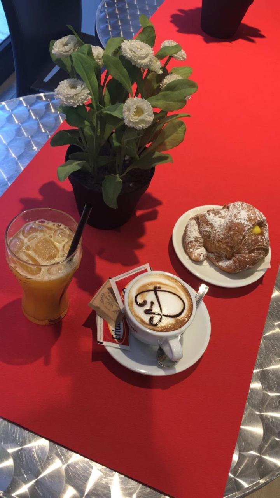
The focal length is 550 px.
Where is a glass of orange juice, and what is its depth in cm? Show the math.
Position in the image: (42, 261)
Edge pixels: (40, 207), (47, 323)
Apparent size = sqrt((47 - 40)**2 + (323 - 207)**2) = 116 px
Actual size ~ 14.4 cm
Depth = focal length * actual size / apparent size = 550 * 14.4 / 116 = 68.3 cm
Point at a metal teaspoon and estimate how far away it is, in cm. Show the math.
Position in the image: (160, 351)
Edge pixels: (161, 366), (205, 285)
Apparent size = sqrt((205 - 161)**2 + (366 - 285)**2) = 92 px
Actual size ~ 11.2 cm
Depth = focal length * actual size / apparent size = 550 * 11.2 / 92 = 67.0 cm
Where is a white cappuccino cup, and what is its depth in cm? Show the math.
Position in the image: (159, 311)
Edge pixels: (148, 272), (175, 360)
Apparent size = sqrt((175 - 148)**2 + (360 - 272)**2) = 92 px
Actual size ~ 11.3 cm
Depth = focal length * actual size / apparent size = 550 * 11.3 / 92 = 67.6 cm
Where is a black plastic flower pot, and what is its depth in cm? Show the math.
Position in the image: (97, 202)
Edge pixels: (72, 189), (135, 207)
Apparent size = sqrt((135 - 72)**2 + (207 - 189)**2) = 66 px
Actual size ~ 9.2 cm
Depth = focal length * actual size / apparent size = 550 * 9.2 / 66 = 76.7 cm
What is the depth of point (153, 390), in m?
0.682
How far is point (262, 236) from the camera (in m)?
0.785
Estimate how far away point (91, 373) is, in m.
0.684
